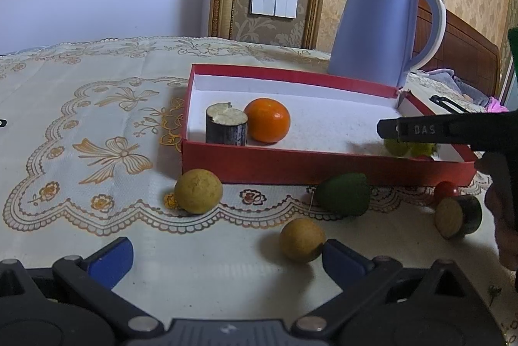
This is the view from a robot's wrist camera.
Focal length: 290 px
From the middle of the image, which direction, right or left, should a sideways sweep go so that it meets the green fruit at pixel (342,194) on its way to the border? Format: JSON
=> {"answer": "right"}
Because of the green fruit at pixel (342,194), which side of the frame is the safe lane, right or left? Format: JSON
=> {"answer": "left"}
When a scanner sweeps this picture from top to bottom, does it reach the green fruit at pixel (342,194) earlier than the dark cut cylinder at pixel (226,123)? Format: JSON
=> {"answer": "no"}
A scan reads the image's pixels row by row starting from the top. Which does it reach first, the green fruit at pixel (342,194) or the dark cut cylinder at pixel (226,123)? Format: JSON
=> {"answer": "the dark cut cylinder"}
